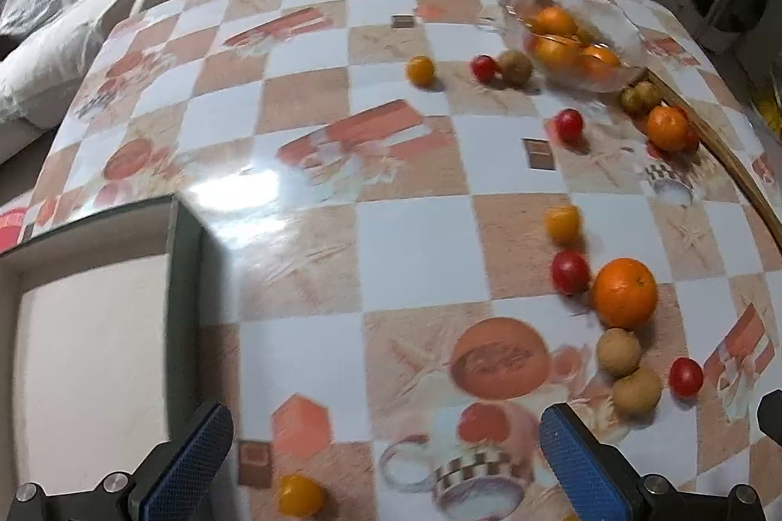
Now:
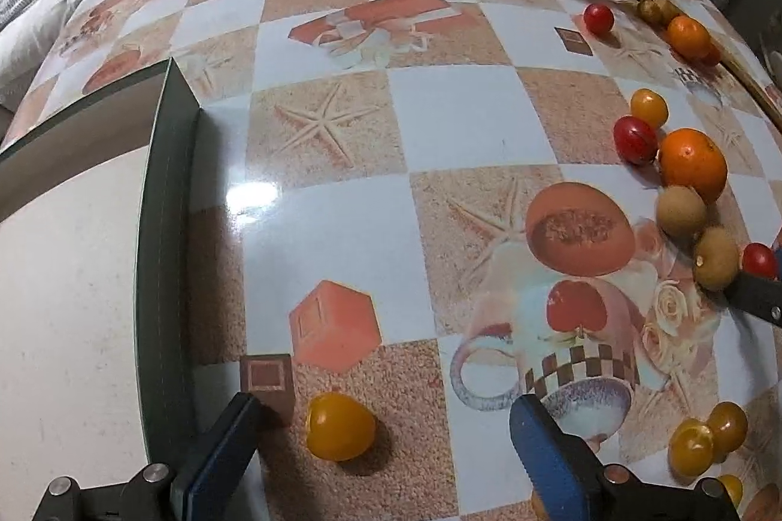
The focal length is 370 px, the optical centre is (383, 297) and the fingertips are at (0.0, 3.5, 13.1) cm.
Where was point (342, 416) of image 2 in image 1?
[302, 487]
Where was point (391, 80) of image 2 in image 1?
[358, 216]
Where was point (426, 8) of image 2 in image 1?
[401, 125]
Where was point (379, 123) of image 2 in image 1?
[344, 262]
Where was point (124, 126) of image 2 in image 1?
[142, 233]
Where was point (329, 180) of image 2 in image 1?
[302, 314]
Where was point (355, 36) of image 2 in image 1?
[333, 162]
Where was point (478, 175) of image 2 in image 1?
[417, 315]
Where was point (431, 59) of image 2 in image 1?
[396, 192]
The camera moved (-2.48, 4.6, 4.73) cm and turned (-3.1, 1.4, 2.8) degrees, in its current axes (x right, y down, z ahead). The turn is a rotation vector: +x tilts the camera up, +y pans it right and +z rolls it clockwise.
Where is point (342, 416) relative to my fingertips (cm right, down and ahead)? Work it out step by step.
Same point in image 1: (302, 487)
Lens distortion: too large to triangulate
Estimated depth ≈ 10.3 cm
Right of the camera = (x - centre x) · depth / focal length = (342 - 383) · 10.3 / 370 = -1.1 cm
Down from the camera = (y - centre y) · depth / focal length = (416 - 297) · 10.3 / 370 = 3.3 cm
Offset = (right, down, depth) - fingertips = (-1.1, 3.3, 10.3) - (0.0, 3.5, 13.1) = (-1.1, -0.2, -2.8) cm
Between the fingers? maybe
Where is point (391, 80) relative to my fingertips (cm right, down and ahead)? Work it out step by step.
Same point in image 1: (358, 216)
Lens distortion: too large to triangulate
Estimated depth ≈ 15.1 cm
Right of the camera ≈ 0.3 cm
Down from the camera ≈ -10.1 cm
Offset = (right, down, depth) - fingertips = (0.3, -10.1, 15.1) - (0.0, 3.5, 13.1) = (0.3, -13.6, 2.0) cm
Between the fingers? no
